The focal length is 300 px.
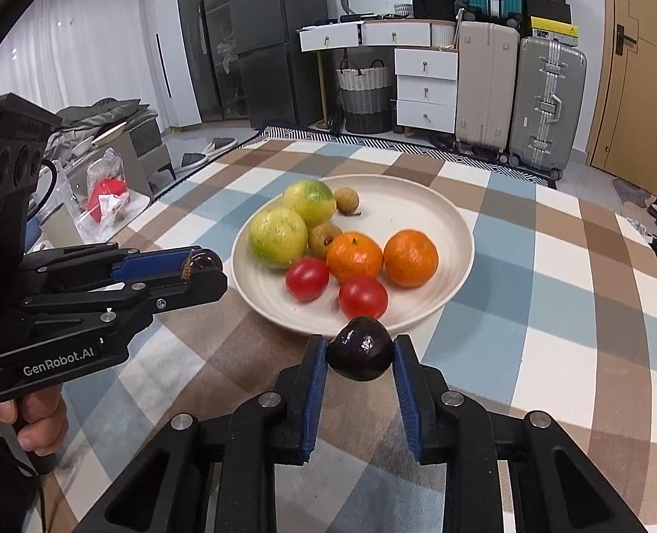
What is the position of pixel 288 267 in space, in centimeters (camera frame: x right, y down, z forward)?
(-3.5, 0.1, 25.8)

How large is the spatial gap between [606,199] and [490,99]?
1.038m

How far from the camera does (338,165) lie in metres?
0.437

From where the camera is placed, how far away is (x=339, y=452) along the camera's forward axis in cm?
15.5

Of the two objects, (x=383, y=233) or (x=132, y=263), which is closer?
(x=132, y=263)

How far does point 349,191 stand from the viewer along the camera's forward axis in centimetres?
31.5

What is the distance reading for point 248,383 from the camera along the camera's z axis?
0.199 metres

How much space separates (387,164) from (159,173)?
1890 mm

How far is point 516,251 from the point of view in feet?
0.838

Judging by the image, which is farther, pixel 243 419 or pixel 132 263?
pixel 132 263

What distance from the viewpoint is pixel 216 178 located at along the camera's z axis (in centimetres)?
47.4

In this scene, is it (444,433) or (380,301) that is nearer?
(444,433)

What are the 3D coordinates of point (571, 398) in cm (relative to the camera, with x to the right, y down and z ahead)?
(17.2, 9.6, 14.1)

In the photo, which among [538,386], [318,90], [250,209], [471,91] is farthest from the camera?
[318,90]

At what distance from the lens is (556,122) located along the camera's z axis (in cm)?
125.5

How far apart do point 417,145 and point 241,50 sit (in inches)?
72.75

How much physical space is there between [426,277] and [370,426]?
0.123 metres

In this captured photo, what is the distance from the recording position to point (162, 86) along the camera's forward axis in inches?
119.50

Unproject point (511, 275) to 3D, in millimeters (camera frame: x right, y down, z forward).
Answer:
(169, 7, 235)

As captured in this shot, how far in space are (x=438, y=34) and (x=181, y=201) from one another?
1.910 m

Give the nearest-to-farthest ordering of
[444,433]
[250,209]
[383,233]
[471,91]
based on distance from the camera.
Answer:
[444,433] → [383,233] → [250,209] → [471,91]

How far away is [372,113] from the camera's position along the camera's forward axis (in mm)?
1938

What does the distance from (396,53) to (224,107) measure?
2.020 metres
